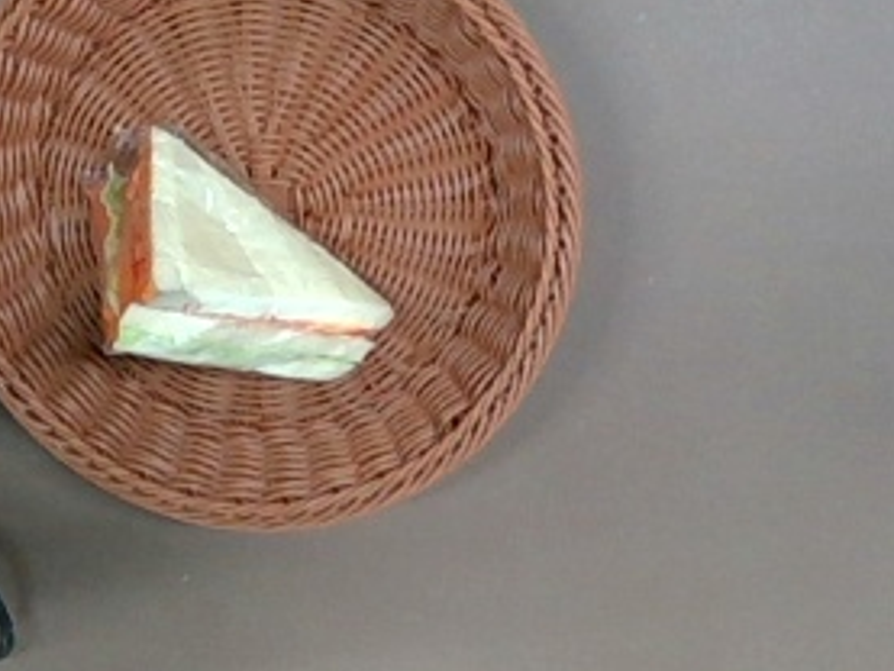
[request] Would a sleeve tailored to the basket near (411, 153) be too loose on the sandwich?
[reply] yes
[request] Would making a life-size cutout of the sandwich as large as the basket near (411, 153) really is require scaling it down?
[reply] no
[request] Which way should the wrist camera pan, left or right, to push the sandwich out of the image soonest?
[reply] right
